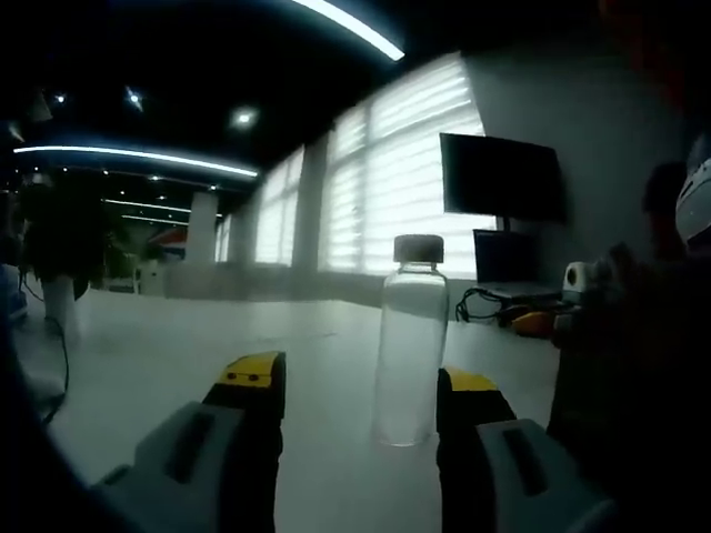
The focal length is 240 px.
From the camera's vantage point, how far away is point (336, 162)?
2497 mm

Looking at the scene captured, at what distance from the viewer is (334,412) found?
0.252 meters

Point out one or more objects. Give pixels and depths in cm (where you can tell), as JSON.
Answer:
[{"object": "brown round lid", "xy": [419, 250], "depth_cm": 20.8}, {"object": "white desk", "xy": [167, 355]}]

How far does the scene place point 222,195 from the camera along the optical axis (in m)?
4.837

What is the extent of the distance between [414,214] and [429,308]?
155.7 cm

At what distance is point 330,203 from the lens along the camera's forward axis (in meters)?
2.436

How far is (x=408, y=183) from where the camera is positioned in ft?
5.753

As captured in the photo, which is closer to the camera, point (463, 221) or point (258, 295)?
point (463, 221)

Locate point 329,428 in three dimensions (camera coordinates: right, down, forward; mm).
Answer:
(-39, 190, 217)

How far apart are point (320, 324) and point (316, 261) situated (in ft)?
5.738

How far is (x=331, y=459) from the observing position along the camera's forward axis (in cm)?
16.2

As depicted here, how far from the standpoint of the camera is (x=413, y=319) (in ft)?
0.669

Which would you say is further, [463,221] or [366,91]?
[366,91]

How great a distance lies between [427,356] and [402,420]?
0.239 feet

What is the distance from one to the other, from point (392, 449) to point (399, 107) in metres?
2.411

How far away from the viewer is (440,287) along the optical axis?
0.681 feet

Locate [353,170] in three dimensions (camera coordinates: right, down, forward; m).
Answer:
(-0.097, -0.910, 2.250)

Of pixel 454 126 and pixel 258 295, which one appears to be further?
pixel 258 295
